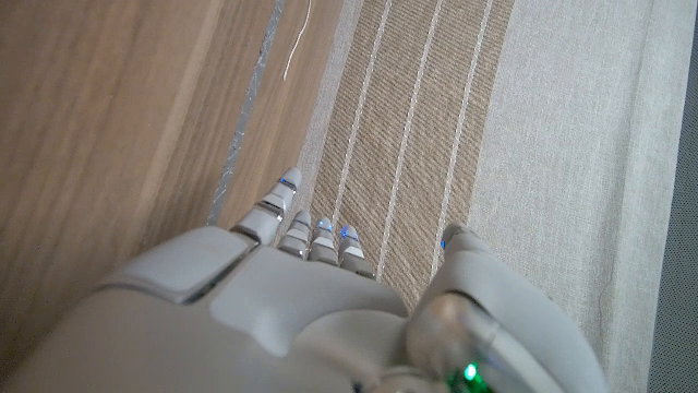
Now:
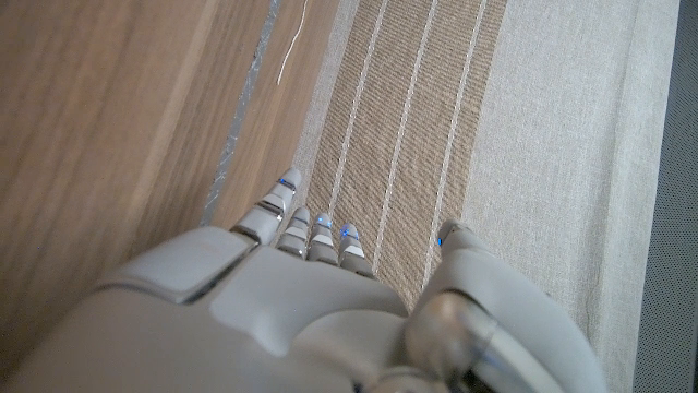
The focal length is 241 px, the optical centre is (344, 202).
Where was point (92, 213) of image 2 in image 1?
[104, 204]
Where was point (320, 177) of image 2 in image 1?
[327, 173]
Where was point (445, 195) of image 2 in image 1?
[453, 191]
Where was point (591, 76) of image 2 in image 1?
[605, 68]
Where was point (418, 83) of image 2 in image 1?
[424, 78]
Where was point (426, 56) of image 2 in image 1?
[433, 50]
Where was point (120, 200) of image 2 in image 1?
[131, 192]
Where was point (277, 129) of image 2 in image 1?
[283, 125]
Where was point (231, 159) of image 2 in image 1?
[238, 155]
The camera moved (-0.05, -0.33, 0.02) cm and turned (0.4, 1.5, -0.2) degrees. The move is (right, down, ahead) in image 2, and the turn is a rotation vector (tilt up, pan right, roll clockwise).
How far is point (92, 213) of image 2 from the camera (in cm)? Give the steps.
In image 1: (104, 204)
Lens distortion: small
Corrected for the turn = (104, 204) rotated by (-0.4, -1.5, 0.2) degrees = (91, 205)
Shift in y = 205 − 213 = -8 px, too small to triangulate
Estimated depth ≈ 11.4 cm
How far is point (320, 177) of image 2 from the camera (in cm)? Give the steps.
In image 1: (327, 173)
Lens distortion: small
Corrected for the turn = (327, 173) rotated by (-0.4, -1.5, 0.2) degrees = (321, 175)
Shift in y = 175 − 177 = -2 px, too small to triangulate
Estimated depth ≈ 46.7 cm
